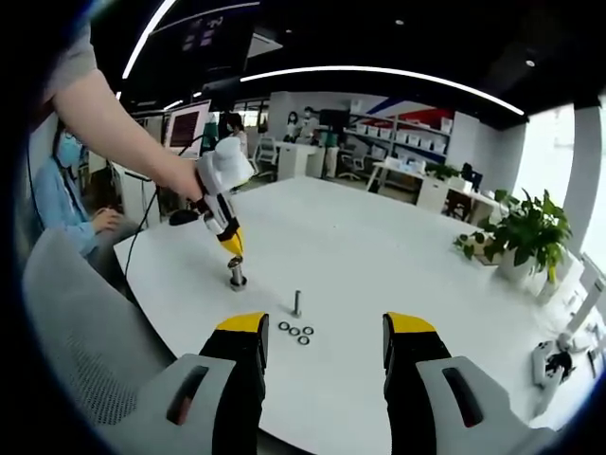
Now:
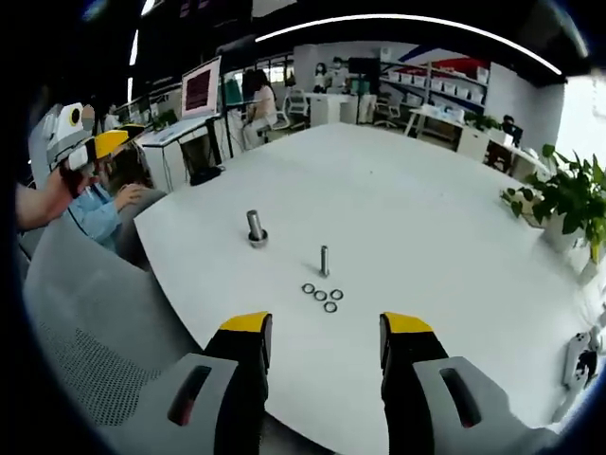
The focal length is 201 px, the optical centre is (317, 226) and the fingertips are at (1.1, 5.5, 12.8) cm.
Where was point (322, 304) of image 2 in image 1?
[297, 338]
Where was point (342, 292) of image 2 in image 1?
[312, 328]
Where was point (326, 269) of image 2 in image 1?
[298, 310]
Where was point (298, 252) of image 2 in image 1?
[274, 295]
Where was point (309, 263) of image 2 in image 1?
[284, 304]
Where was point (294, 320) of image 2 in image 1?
[274, 351]
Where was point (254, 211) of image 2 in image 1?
[237, 259]
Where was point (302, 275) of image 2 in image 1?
[278, 315]
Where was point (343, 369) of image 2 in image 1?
[320, 389]
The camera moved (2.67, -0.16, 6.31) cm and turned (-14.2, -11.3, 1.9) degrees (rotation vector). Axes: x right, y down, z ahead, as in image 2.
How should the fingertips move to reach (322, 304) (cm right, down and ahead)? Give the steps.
Match in image 1: (297, 338)
Lens distortion: too large to triangulate
Depth ≈ 26.2 cm
Right of the camera ≈ 0.7 cm
Down from the camera ≈ 10.8 cm
From the fingertips = (right, down, depth) - fingertips = (0.7, 10.8, 26.2) - (1.1, 5.5, 12.8) = (-0.4, 5.3, 13.4) cm
Between the fingers? no
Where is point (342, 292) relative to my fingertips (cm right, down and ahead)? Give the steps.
Match in image 1: (312, 328)
Lens distortion: too large to triangulate
Depth ≈ 27.6 cm
Right of the camera ≈ 3.5 cm
Down from the camera ≈ 9.5 cm
From the fingertips = (right, down, depth) - fingertips = (3.5, 9.5, 27.6) - (1.1, 5.5, 12.8) = (2.4, 4.0, 14.8) cm
Between the fingers? no
